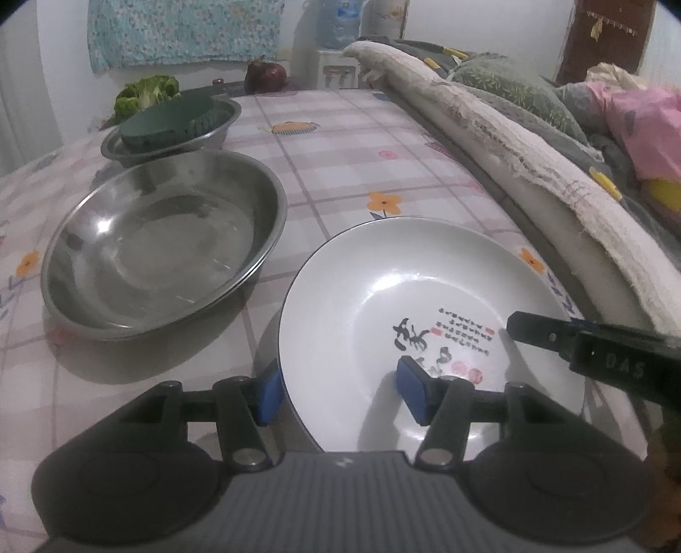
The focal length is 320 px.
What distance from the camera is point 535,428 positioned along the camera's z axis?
2.44 inches

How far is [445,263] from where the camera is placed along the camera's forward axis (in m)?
0.212

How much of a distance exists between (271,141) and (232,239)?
18.3cm

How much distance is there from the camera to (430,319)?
7.60 inches

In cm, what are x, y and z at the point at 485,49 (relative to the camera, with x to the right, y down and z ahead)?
(110.1, -185.9, 175.4)

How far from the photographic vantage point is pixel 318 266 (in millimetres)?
180

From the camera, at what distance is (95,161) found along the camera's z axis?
0.318m

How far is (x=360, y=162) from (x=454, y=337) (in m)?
0.225

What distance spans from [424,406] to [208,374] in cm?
12.4

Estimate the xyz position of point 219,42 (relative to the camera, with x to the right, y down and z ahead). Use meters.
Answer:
(-0.762, -1.513, 1.403)

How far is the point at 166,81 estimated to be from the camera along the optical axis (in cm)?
51.9

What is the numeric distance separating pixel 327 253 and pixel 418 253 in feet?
0.214

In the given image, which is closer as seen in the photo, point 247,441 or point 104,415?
point 247,441

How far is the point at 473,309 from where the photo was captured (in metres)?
0.201

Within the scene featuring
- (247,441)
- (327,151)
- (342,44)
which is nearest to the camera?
(247,441)

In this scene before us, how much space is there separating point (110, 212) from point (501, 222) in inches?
14.91

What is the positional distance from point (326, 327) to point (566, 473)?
0.138 m

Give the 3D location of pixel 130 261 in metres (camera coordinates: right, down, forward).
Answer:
(-0.170, -0.022, 0.211)

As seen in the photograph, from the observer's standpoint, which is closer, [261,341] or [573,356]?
[573,356]

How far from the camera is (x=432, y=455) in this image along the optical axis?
6.0 centimetres

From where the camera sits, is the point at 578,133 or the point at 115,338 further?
the point at 578,133

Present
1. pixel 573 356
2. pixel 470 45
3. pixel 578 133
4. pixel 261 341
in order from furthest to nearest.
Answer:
pixel 470 45 → pixel 578 133 → pixel 261 341 → pixel 573 356

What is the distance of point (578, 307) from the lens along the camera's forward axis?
24.6cm
